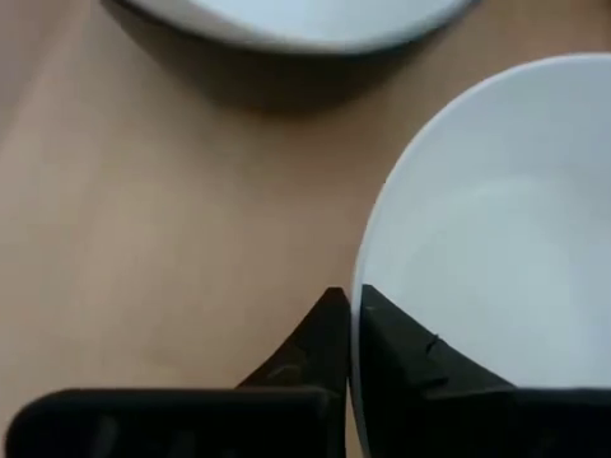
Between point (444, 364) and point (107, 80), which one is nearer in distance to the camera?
point (444, 364)

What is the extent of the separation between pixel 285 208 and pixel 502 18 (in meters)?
0.138

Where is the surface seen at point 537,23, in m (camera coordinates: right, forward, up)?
(0.110, 0.193, 0.097)

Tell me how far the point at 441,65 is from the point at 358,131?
0.169 feet

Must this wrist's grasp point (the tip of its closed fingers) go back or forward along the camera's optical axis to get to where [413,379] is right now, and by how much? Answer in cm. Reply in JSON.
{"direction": "back", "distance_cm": 5.0}

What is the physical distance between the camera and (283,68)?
176 millimetres

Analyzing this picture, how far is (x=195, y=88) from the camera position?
17.1 centimetres

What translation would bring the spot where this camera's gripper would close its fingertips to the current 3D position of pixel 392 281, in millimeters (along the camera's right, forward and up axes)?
(17, 20, 4)

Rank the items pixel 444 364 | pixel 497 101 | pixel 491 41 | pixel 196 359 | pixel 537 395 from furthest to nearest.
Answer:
pixel 491 41 → pixel 196 359 → pixel 497 101 → pixel 444 364 → pixel 537 395

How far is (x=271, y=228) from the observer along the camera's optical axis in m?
0.160

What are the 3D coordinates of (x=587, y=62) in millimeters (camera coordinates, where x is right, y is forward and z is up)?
(83, 119, 49)

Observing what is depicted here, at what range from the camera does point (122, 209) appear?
0.157m

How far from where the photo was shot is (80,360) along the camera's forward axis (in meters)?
0.143

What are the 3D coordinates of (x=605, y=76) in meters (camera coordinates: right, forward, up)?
(0.090, 0.122, 0.046)

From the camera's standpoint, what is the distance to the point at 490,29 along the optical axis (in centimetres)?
19.0

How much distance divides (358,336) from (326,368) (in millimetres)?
23

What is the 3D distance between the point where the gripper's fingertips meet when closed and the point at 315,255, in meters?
0.051

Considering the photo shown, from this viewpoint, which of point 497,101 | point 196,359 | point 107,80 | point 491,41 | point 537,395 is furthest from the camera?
point 491,41

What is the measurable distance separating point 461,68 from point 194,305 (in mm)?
153

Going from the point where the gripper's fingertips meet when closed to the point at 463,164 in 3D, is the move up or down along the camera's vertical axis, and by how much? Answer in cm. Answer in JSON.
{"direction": "up", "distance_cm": 4.0}

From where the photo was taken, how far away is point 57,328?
14.5 centimetres

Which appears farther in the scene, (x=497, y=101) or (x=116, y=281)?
(x=116, y=281)

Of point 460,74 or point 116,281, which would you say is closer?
point 116,281

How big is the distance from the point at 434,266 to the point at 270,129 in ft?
0.279

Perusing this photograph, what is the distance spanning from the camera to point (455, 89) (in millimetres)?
181

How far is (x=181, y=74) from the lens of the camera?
0.171m

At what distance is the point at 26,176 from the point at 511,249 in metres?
0.179
